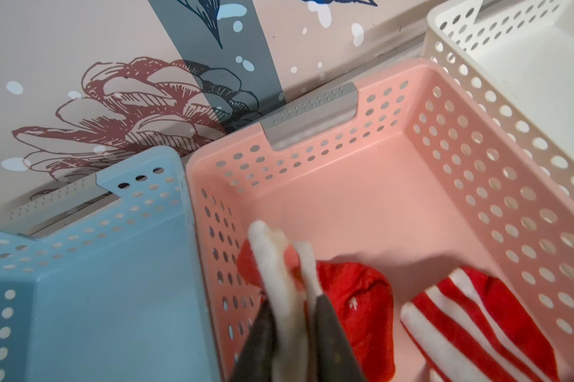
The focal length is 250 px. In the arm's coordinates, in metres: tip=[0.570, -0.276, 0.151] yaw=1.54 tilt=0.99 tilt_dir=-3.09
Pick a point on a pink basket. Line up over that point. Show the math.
Pink basket: at (323, 186)
Where the gripper would land: (292, 307)
Error right in the image ≈ 0.016 m
Error up in the image ≈ 0.103 m
Image right, in the arm's axes = (cos(yaw), sin(yaw)) = (cos(1.54), sin(1.54)) = (0.031, 1.000)
Image up, in the arm's axes = (-sin(yaw), cos(yaw)) = (-1.000, 0.031)
Move = error right × image right + error up × image up = 0.016 × (0.031, 1.000) + 0.103 × (-1.000, 0.031) = (-0.103, 0.019) m
Goal = tip + move = (0.570, -0.276) + (-0.103, 0.019) = (0.467, -0.257) m
Distance to move = √((-0.103)² + 0.019²) = 0.105 m
Lined up already (within 0.02 m)? 0.105 ≥ 0.02, so no
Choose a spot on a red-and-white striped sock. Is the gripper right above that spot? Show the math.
Red-and-white striped sock: at (471, 326)
Where the gripper would land: (292, 307)
Error right in the image ≈ 0.101 m
Error up in the image ≈ -0.009 m
Image right, in the arm's axes = (cos(yaw), sin(yaw)) = (cos(1.54), sin(1.54)) = (0.031, 1.000)
Image up, in the arm's axes = (-sin(yaw), cos(yaw)) = (-1.000, 0.031)
Move = error right × image right + error up × image up = 0.101 × (0.031, 1.000) + (-0.009) × (-1.000, 0.031) = (0.012, 0.101) m
Goal = tip + move = (0.570, -0.276) + (0.012, 0.101) = (0.582, -0.175) m
Distance to move = √(0.012² + 0.101²) = 0.102 m
Lined up (within 0.02 m)? 0.102 ≥ 0.02, so no
